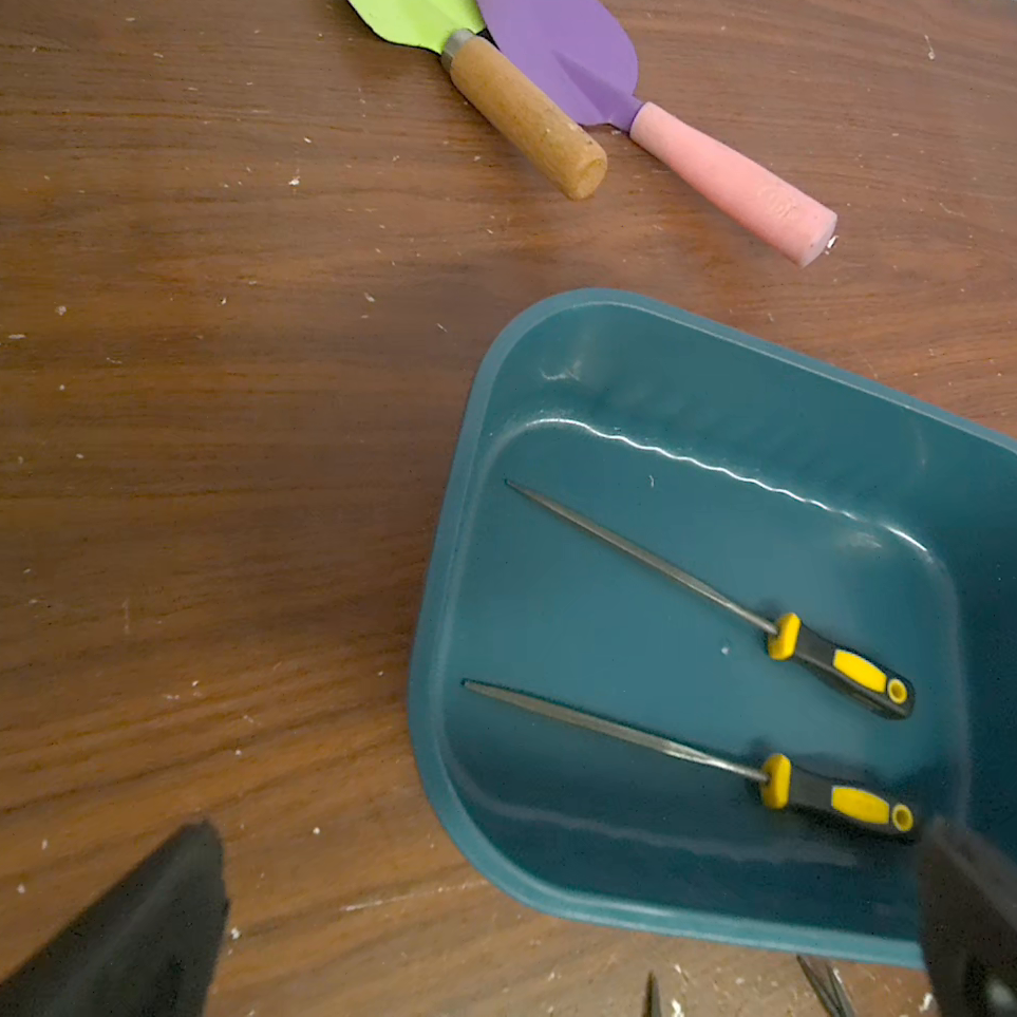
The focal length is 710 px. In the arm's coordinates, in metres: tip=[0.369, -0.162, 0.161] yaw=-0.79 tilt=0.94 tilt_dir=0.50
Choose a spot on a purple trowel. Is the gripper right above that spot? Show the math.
Purple trowel: at (557, 33)
Spot straight below the gripper: (439, 818)
Gap right in the picture ≈ 0.043 m
Gap up in the picture ≈ 0.311 m
Picture right, in the arm's axes = (cos(yaw), sin(yaw)) = (cos(-0.79), sin(-0.79)) = (0.704, -0.710)
Picture up, in the arm's axes = (-sin(yaw), cos(yaw)) = (0.710, 0.704)
Move = gap right * picture right + gap up * picture up = 0.043 * (0.704, -0.710) + 0.311 * (0.710, 0.704) = (0.251, 0.188) m
Target = tip + move = (0.369, -0.162) + (0.251, 0.188) = (0.620, 0.026) m
Distance to move = sqrt(0.251^2 + 0.188^2) = 0.314 m
Lined up (within 0.02 m)? 0.314 >= 0.02, so no
